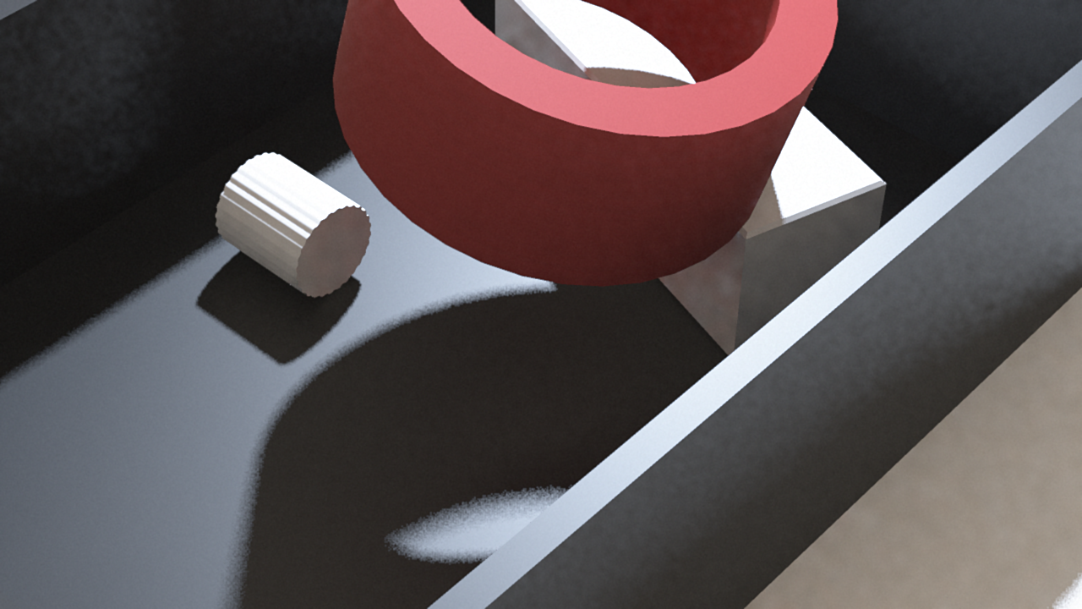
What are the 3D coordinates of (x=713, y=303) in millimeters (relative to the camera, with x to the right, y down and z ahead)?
(41, 0, 490)

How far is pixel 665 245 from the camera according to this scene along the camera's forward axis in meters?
0.441

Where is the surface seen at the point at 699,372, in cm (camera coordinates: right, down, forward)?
(3.7, 1.6, 48.9)

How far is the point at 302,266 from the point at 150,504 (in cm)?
7.0

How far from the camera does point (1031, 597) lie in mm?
446

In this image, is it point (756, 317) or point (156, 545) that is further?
point (756, 317)

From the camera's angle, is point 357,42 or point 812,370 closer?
point 812,370

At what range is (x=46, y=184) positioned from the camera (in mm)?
502

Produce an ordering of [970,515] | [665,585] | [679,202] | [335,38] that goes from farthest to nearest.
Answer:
1. [335,38]
2. [970,515]
3. [679,202]
4. [665,585]

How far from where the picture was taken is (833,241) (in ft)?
1.583

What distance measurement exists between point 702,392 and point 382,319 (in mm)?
136

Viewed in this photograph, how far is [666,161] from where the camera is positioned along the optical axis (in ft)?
1.366

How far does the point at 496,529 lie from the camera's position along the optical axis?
0.454 metres

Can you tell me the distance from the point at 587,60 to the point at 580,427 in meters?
0.094

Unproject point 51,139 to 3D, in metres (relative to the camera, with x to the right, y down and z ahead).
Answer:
(-0.117, -0.039, 0.497)

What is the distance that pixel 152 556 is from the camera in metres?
0.447

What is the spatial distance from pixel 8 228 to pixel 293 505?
4.13 inches

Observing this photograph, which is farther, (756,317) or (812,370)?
(756,317)

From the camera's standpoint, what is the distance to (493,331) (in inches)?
19.62

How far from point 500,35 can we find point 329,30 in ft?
0.156

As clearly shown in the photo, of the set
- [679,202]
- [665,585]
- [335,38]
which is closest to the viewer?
[665,585]

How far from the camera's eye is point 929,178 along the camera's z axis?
1.777 ft

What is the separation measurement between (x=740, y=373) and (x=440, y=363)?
119 millimetres
